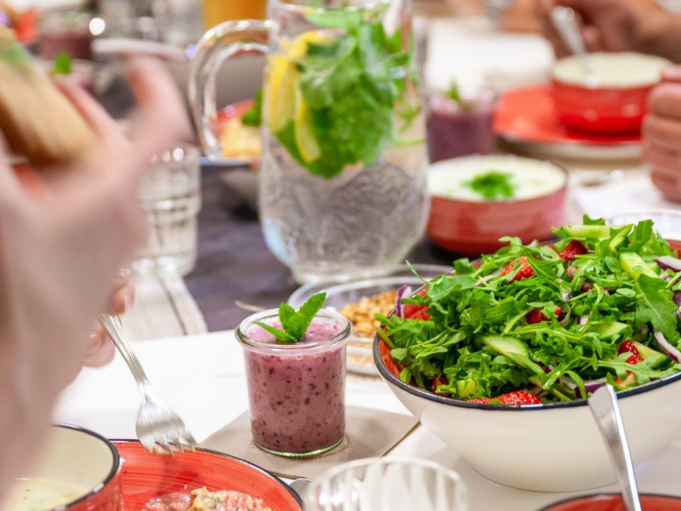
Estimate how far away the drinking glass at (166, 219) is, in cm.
139.4
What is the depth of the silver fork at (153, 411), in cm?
95.5
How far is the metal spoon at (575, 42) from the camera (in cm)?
208.7
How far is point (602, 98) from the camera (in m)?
1.830
